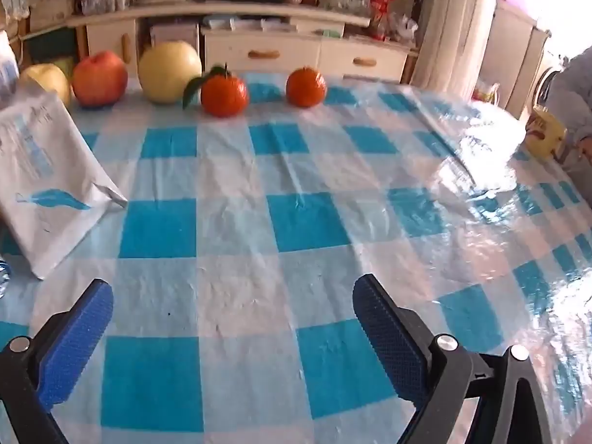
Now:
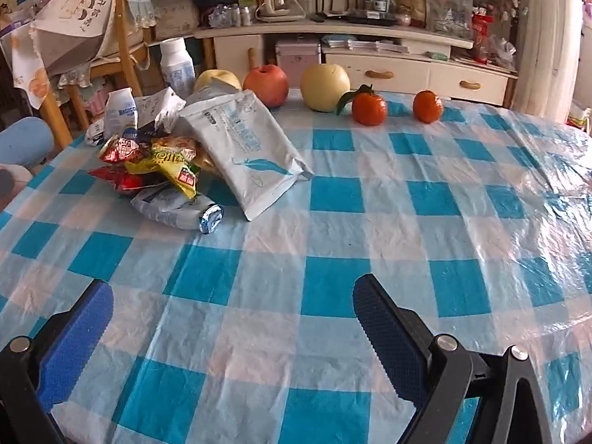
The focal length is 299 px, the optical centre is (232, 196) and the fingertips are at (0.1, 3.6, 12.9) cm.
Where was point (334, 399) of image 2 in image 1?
out of view
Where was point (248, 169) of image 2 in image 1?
[36, 206]
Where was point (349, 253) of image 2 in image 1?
[166, 329]
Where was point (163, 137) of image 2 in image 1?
out of view
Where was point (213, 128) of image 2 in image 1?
out of view
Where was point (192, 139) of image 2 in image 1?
out of view
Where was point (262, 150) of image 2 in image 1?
[55, 176]
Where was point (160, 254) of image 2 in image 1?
out of view
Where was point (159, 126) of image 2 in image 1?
out of view
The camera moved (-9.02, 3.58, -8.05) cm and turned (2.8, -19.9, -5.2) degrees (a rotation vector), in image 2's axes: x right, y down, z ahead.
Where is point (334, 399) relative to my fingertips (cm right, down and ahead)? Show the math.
Match in image 1: out of view, so can't triangulate
Estimated depth ≈ 15.1 cm
Right of the camera ≈ 6.6 cm
Down from the camera ≈ 13.1 cm
Offset = (right, down, depth) - fingertips = (6.6, 13.1, 15.1) - (0.1, 3.6, 12.9) = (6.5, 9.5, 2.2) cm
Between the fingers? no
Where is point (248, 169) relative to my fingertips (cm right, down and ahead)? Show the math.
Match in image 1: (36, 206)
Lens distortion: too large to triangulate
Estimated depth ≈ 30.3 cm
Right of the camera = (x - centre x) * depth / focal length = (248 - 232) * 30.3 / 299 = 1.6 cm
Down from the camera = (y - centre y) * depth / focal length = (169 - 196) * 30.3 / 299 = -2.7 cm
Offset = (right, down, depth) - fingertips = (1.6, -2.7, 30.3) - (0.1, 3.6, 12.9) = (1.5, -6.3, 17.4) cm
Between the fingers? no
